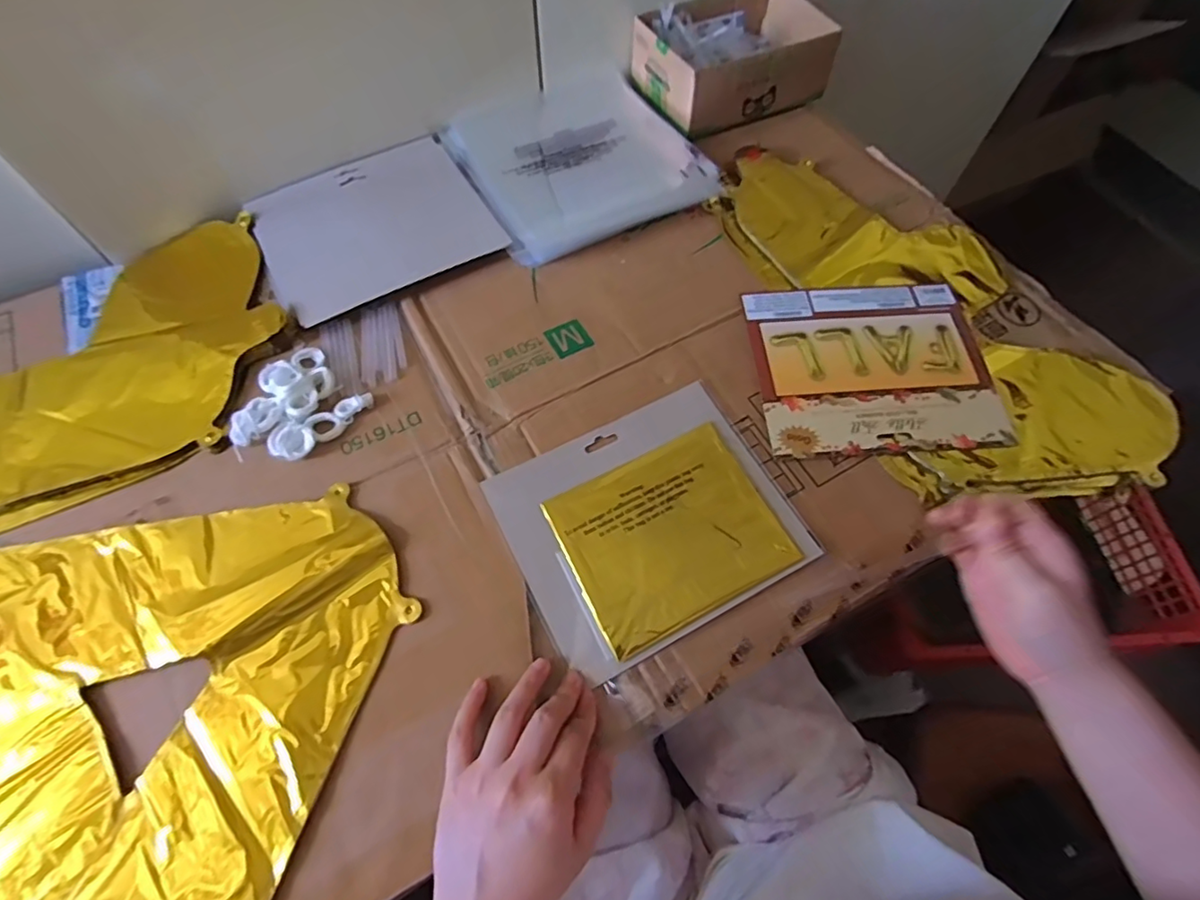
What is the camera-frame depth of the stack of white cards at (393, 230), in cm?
54.3
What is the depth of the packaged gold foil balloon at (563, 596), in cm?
42.5
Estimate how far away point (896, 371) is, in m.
0.478
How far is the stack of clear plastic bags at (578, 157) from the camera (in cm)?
59.0
